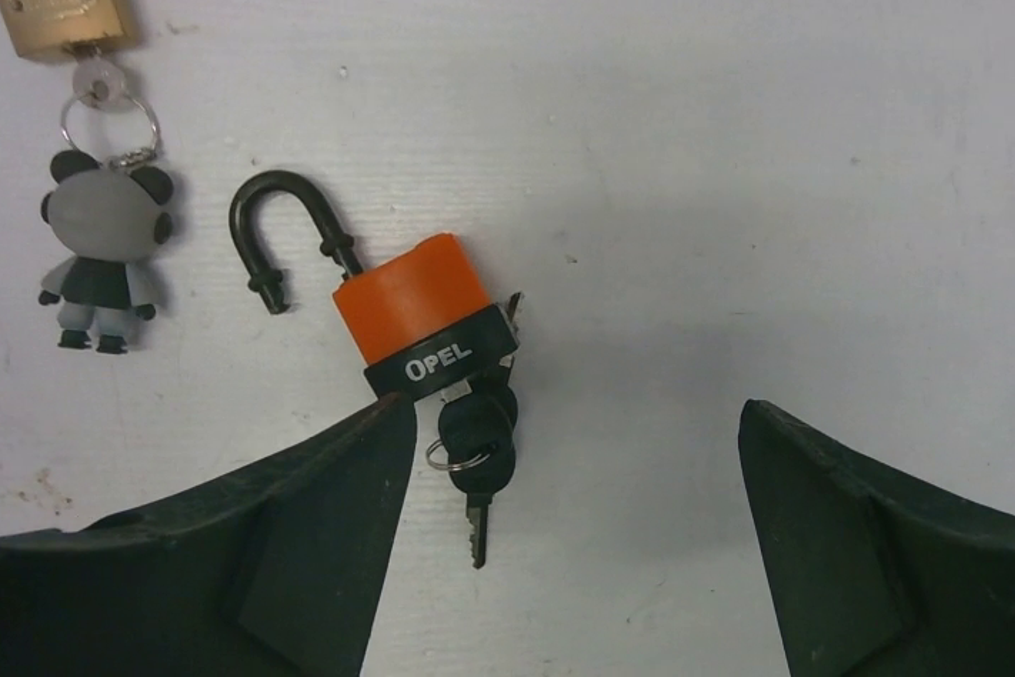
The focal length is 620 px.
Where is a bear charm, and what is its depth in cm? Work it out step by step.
Pixel: (106, 216)
Edges: (82, 349), (116, 168)
Span in pixels = √((116 − 82)² + (349 − 168)²) = 184 px
True span ≈ 5.4 cm
Distance from the camera = focal length × true span / span in pixels = 620 × 5.4 / 184 = 18.2 cm
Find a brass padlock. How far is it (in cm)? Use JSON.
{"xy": [60, 23], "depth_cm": 17.1}
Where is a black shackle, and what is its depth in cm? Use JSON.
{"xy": [279, 180], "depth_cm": 18.8}
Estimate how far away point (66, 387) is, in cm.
19.3
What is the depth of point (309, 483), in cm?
9.2
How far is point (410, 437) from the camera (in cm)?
14.6
